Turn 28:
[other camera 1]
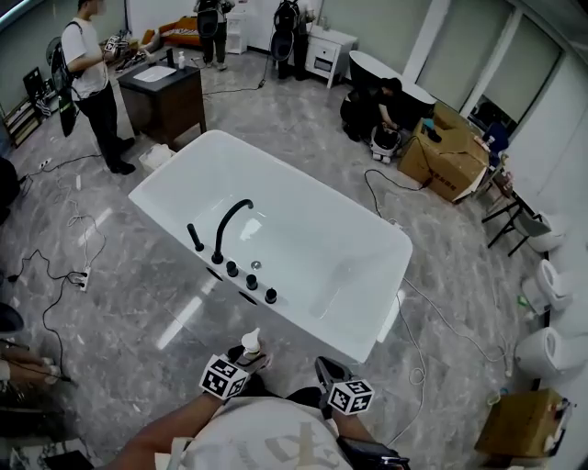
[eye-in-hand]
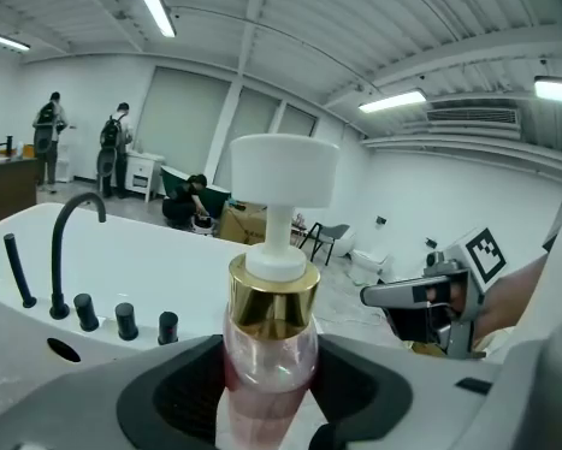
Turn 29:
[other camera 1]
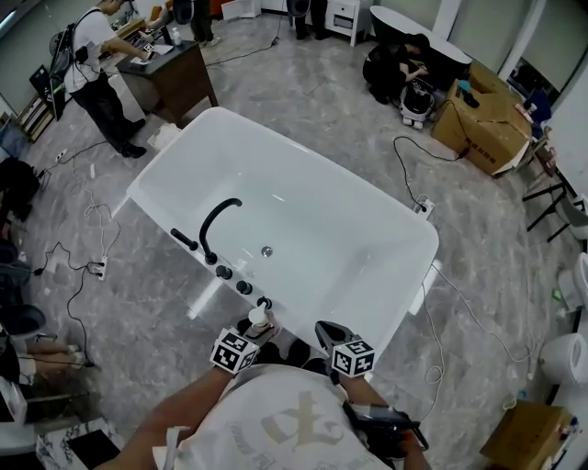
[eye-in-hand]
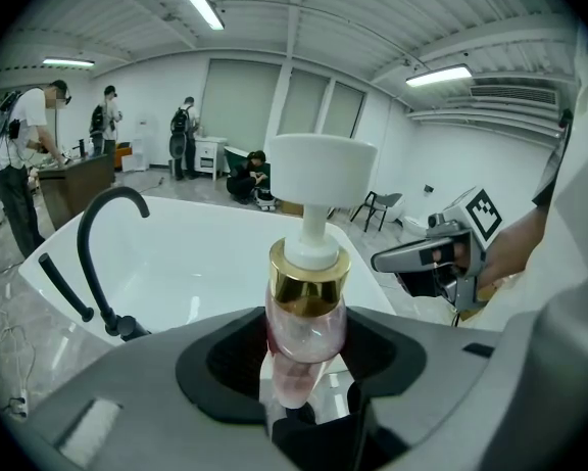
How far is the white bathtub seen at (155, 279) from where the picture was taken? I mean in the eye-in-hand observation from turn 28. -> 0.857m.
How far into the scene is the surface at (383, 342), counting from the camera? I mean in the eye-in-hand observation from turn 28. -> 1.503m.
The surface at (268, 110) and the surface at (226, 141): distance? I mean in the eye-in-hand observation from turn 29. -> 1.117m.
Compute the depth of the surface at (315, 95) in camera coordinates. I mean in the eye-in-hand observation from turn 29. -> 2.580m.
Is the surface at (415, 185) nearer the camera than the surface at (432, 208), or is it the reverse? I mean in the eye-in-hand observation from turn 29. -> The surface at (432, 208).
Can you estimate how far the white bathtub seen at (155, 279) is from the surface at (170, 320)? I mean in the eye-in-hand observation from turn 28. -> 0.731m.
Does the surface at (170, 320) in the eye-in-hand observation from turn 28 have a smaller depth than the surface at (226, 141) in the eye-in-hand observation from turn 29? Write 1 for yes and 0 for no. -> 1
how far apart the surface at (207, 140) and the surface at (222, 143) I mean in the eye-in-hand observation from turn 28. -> 0.299m.
